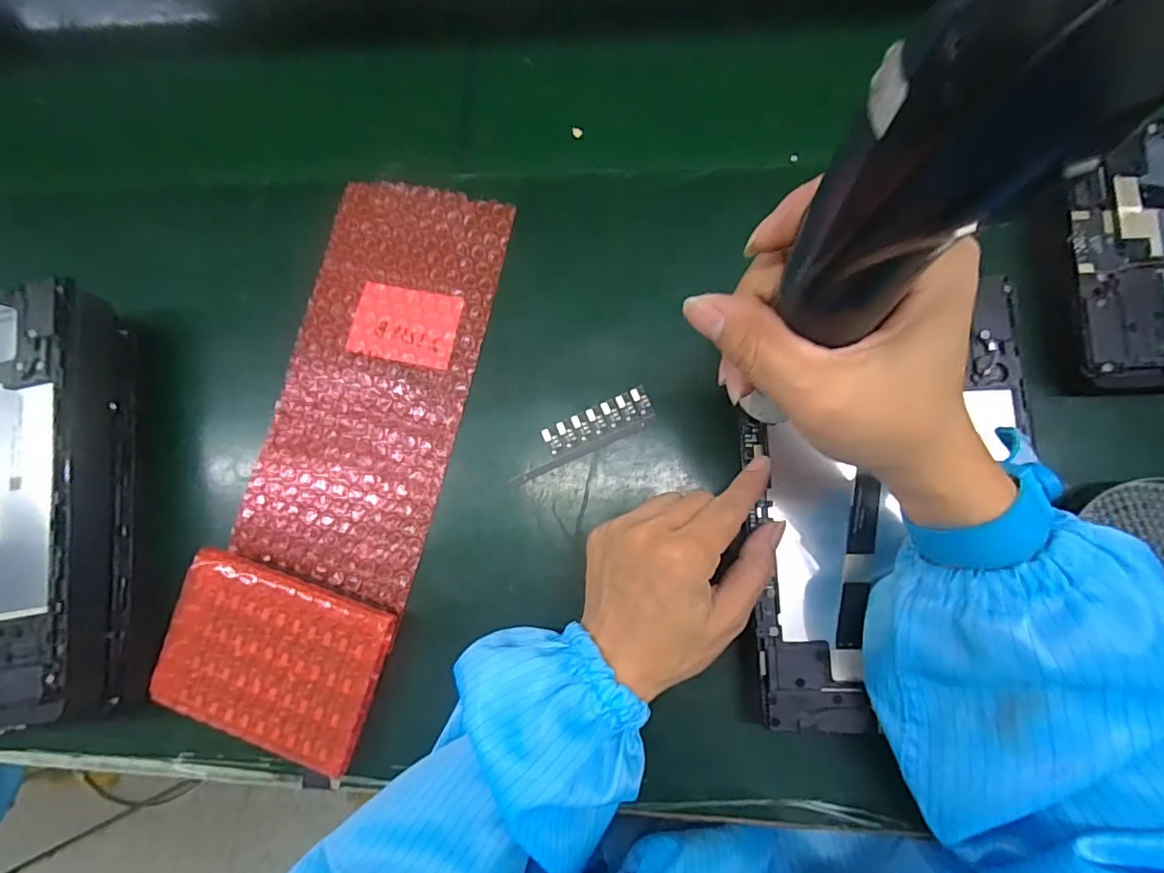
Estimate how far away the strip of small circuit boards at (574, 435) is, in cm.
32.9
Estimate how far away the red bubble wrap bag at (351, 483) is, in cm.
32.6
